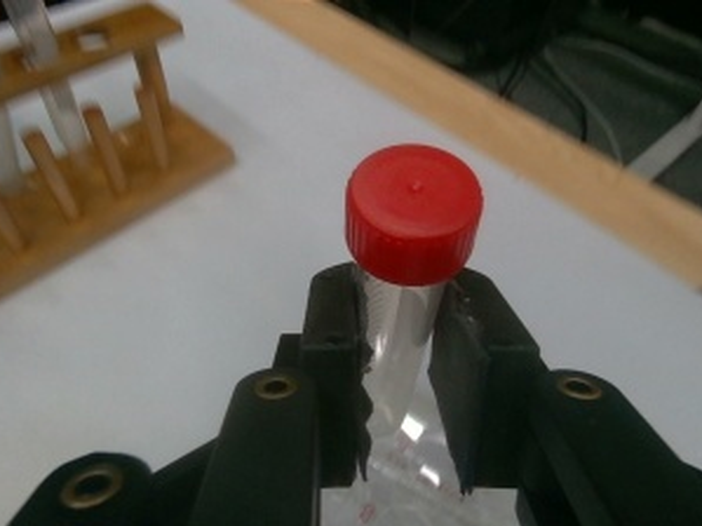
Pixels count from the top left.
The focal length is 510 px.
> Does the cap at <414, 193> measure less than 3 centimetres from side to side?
yes
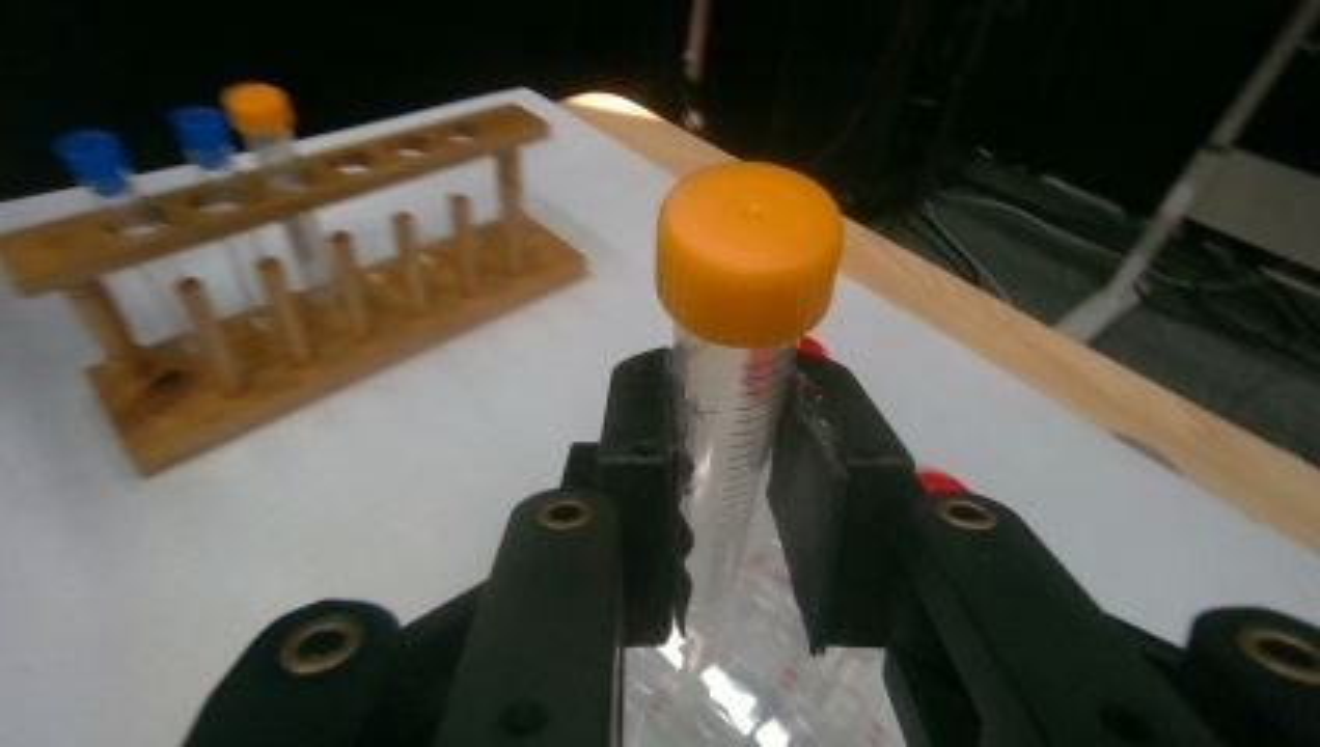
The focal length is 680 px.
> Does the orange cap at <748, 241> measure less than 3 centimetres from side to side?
yes
